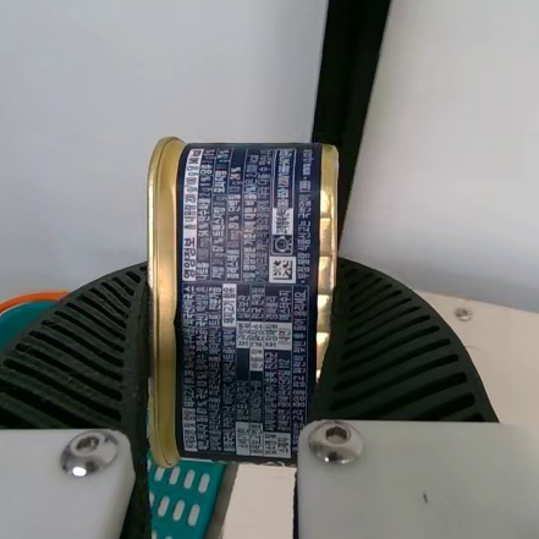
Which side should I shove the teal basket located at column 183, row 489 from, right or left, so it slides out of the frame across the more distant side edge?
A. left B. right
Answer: A.
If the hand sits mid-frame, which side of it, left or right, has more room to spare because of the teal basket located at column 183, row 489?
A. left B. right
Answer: B.
